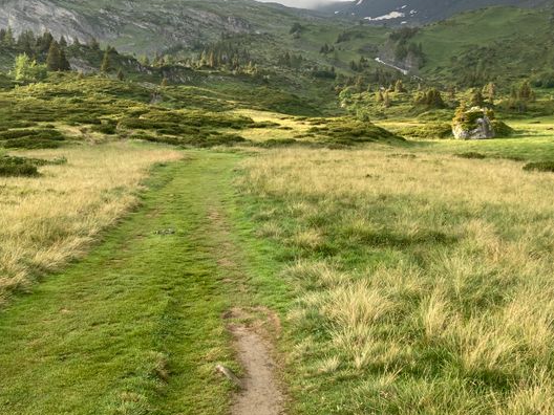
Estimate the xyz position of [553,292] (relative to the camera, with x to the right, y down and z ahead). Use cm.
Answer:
(591, 179, 1037)

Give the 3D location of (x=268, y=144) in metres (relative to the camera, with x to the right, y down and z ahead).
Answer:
(-1.22, -8.60, 61.72)

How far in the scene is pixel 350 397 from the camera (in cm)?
717

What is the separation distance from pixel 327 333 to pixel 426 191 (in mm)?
17690

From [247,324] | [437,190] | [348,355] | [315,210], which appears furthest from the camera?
[437,190]

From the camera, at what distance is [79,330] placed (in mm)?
9739

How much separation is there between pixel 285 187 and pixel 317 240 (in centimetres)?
1045

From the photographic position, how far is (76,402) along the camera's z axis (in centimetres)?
726

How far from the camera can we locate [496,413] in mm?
6364

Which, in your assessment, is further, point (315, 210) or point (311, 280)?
point (315, 210)

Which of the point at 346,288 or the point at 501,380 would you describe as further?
the point at 346,288

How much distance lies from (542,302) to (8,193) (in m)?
22.3

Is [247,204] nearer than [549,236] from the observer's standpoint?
No

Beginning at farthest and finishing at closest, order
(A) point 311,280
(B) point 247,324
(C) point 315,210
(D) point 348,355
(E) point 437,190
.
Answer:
1. (E) point 437,190
2. (C) point 315,210
3. (A) point 311,280
4. (B) point 247,324
5. (D) point 348,355

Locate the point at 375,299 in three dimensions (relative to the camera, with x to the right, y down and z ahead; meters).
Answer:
(1.99, 1.83, 9.83)

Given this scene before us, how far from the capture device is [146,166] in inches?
1399

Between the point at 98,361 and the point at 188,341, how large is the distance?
172cm

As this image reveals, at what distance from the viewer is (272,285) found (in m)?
12.4

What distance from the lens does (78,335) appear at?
31.2 feet

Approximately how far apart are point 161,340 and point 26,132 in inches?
2069

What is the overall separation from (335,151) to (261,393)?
45.5 metres

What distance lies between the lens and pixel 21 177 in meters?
27.9

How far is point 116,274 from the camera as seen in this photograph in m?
13.3
